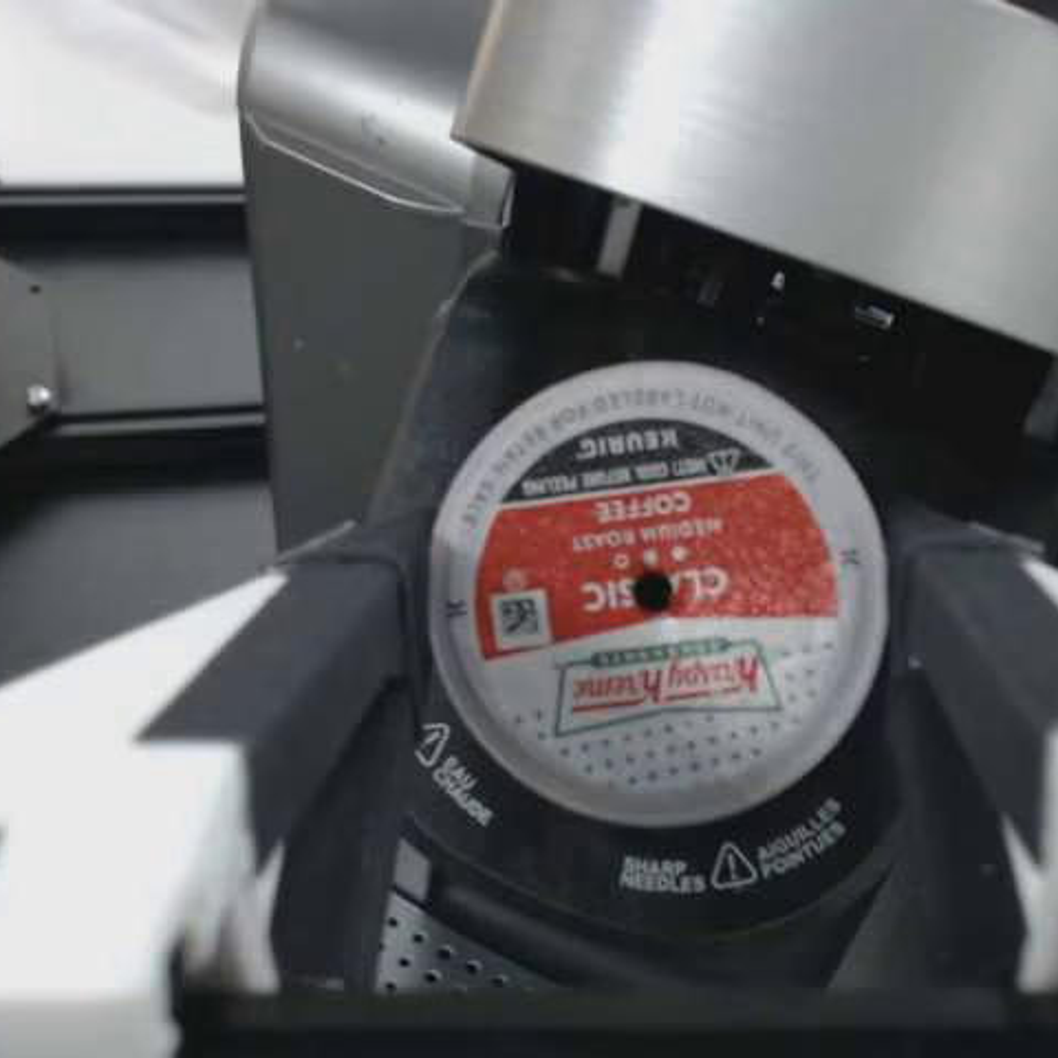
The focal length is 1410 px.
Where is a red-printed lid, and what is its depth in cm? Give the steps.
Location: (660, 596)
Opposite edges: (657, 362), (657, 825)
Apparent size = 825 - 362 = 463 px
Physical size ~ 3.9 cm
Distance = focal length * physical size / apparent size = 1410 * 3.9 / 463 = 11.9 cm
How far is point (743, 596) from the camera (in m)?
0.12
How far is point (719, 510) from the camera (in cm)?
11.6
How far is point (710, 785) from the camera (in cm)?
11.7
